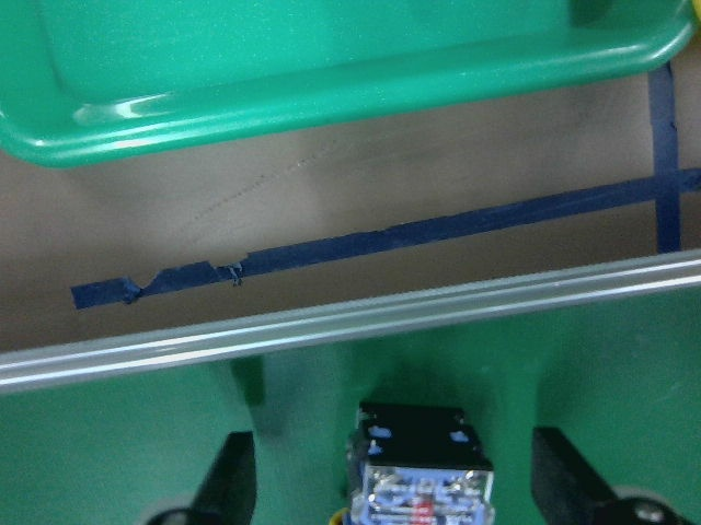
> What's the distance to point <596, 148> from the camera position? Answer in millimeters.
203 millimeters
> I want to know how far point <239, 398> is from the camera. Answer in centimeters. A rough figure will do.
15 centimeters
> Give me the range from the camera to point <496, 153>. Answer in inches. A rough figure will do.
8 inches
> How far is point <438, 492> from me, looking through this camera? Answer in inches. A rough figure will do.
5 inches
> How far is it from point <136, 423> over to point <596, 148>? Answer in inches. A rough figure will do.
8 inches
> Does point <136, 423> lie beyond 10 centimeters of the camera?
yep
